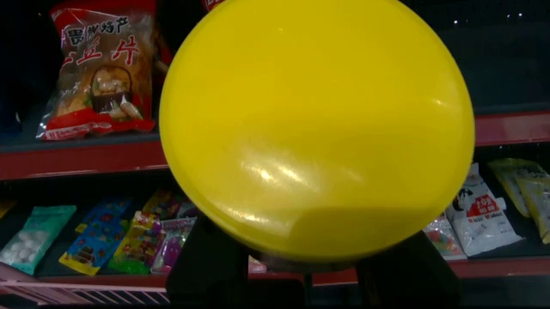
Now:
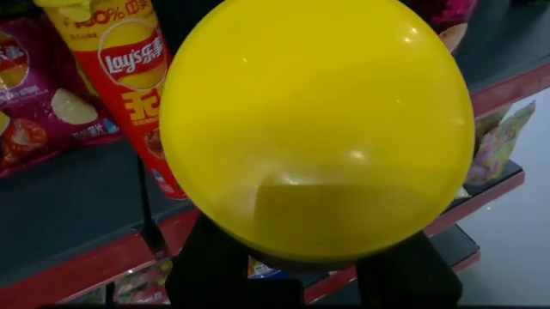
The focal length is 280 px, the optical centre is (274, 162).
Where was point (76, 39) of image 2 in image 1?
out of view
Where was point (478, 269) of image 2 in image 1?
out of view
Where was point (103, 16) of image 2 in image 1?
out of view
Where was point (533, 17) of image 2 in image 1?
out of view
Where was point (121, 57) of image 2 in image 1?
out of view
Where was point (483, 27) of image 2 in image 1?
out of view
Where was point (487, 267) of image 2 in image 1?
out of view
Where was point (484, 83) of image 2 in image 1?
out of view
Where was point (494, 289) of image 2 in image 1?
out of view
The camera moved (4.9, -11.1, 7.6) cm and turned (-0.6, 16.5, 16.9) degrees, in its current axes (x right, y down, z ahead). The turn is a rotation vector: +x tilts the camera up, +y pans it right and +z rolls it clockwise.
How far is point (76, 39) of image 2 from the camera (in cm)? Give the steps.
Match in image 1: out of view, so can't triangulate
Depth ≈ 18.4 cm
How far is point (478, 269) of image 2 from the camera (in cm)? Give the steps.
Match in image 1: out of view, so can't triangulate
Depth ≈ 114.9 cm
